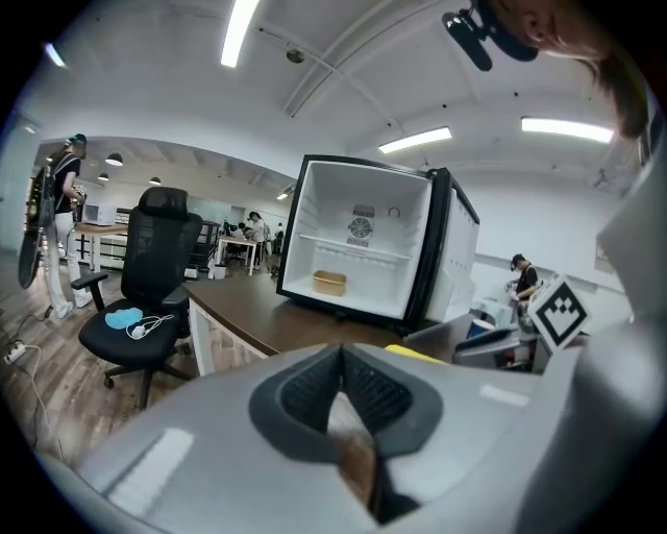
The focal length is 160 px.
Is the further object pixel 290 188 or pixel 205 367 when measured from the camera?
pixel 290 188

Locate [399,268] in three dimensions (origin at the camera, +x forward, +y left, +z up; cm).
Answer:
(55.1, -23.3, -0.8)

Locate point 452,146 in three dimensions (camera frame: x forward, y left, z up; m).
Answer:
(2.008, -2.087, 2.148)

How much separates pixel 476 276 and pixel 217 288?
326.0 cm

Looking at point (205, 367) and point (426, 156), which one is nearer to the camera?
point (205, 367)

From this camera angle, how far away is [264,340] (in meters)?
0.289

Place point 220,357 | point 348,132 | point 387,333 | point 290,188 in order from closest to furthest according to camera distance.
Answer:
point 387,333, point 220,357, point 348,132, point 290,188

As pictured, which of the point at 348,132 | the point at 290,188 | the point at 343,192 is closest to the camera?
the point at 343,192

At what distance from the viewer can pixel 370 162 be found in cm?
41.4

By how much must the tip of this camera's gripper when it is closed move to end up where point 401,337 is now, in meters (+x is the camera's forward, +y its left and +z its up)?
(0.305, -0.183, -0.153)

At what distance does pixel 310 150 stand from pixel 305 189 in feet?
10.839

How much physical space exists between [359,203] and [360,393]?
65.4 cm

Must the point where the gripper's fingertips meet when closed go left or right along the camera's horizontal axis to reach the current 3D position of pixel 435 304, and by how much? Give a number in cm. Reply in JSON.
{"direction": "right", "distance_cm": 25.9}

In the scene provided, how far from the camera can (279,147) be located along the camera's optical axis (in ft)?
8.248

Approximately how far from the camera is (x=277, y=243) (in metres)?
4.652

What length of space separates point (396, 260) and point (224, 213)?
5361 millimetres

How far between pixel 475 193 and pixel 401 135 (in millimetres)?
1797

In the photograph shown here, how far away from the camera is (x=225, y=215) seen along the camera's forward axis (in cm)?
417.6

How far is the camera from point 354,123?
2443mm

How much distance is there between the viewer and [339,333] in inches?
15.28

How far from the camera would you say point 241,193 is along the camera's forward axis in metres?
4.297

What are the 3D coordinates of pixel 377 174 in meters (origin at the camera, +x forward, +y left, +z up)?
(0.431, -0.127, 0.280)

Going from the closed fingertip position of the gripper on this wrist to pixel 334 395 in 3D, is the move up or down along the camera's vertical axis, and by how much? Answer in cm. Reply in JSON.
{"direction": "down", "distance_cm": 4.1}

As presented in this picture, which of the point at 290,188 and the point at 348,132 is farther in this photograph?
the point at 290,188

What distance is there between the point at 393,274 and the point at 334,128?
142.58 inches

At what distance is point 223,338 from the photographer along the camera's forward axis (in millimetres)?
1163

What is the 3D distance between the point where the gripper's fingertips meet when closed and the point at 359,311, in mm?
356
